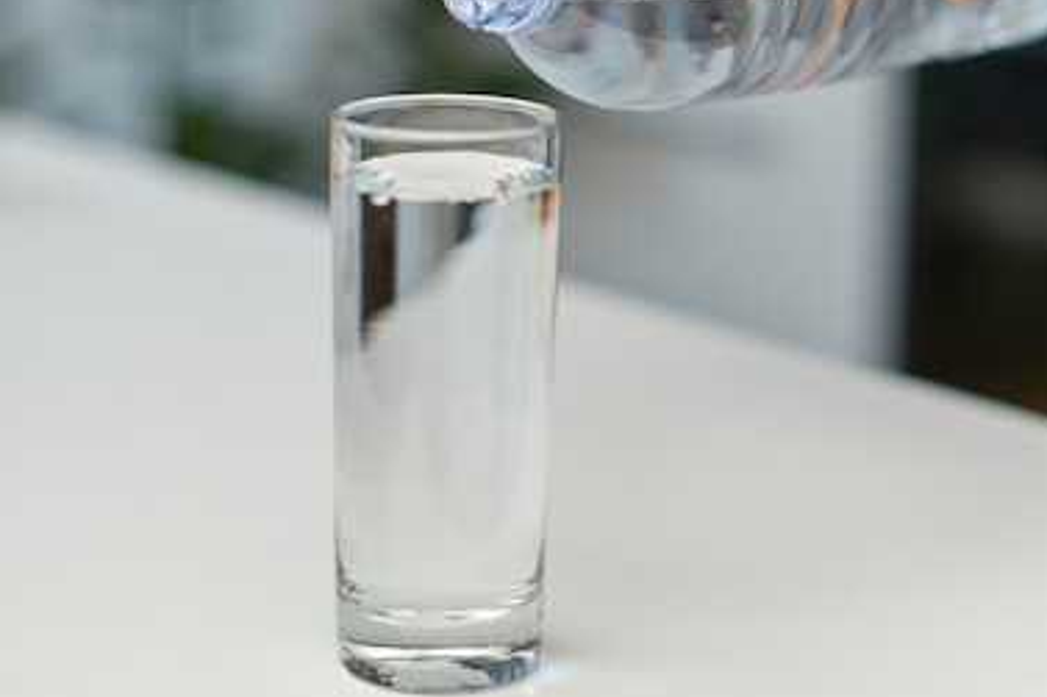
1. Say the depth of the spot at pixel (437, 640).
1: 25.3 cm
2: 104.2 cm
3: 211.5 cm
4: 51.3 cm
2
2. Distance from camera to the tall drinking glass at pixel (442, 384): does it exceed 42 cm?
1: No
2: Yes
2
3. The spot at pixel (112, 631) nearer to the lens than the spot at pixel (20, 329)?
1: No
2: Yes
2
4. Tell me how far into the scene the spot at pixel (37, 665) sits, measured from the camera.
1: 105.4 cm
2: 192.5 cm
1
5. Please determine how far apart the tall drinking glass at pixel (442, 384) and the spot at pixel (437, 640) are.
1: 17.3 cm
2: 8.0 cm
2
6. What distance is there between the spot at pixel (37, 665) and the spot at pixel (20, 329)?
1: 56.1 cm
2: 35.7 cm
2
